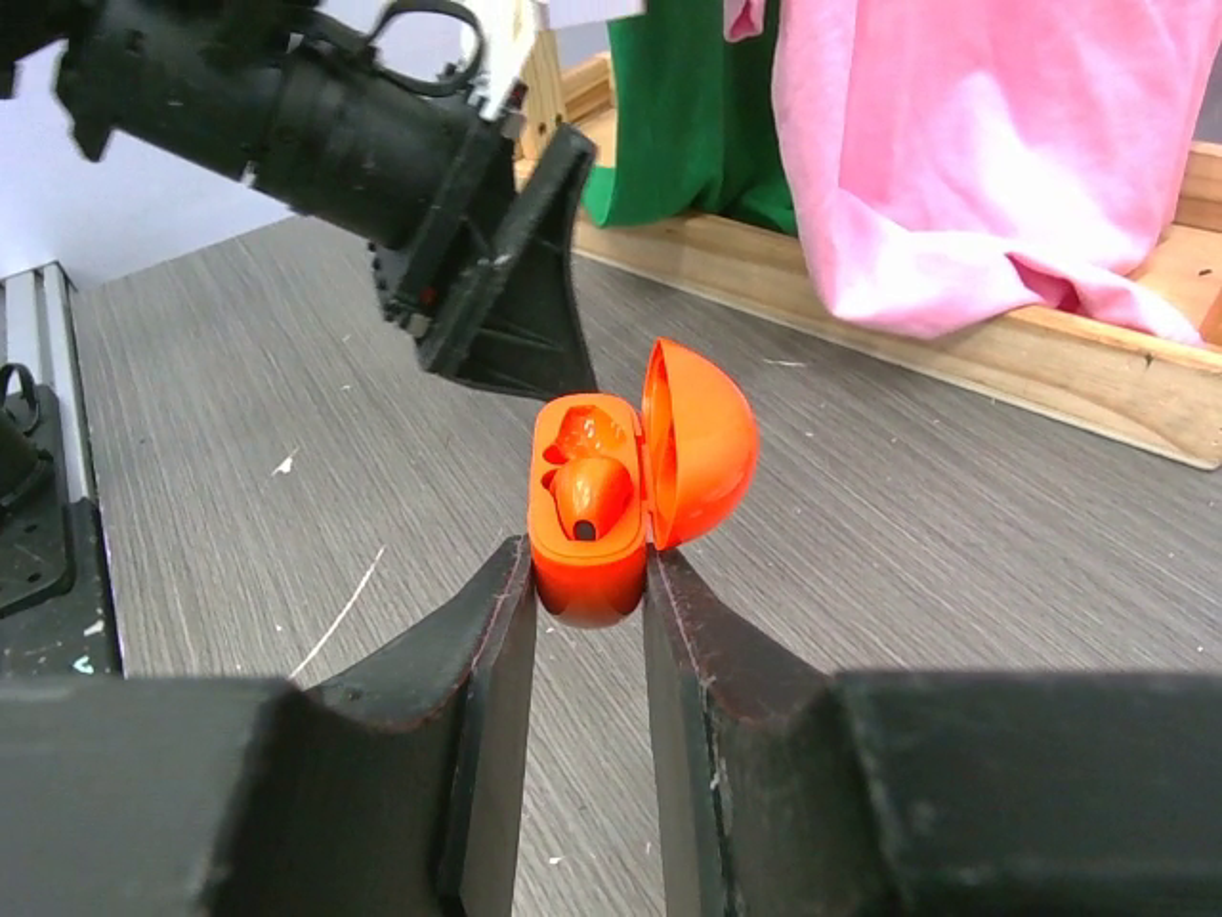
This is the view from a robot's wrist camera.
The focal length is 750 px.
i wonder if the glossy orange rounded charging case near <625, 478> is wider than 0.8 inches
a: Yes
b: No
a
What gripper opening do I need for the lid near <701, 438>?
0.8 inches
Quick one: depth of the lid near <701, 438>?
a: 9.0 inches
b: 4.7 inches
b
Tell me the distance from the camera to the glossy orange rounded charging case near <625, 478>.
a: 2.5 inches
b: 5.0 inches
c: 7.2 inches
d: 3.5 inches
b
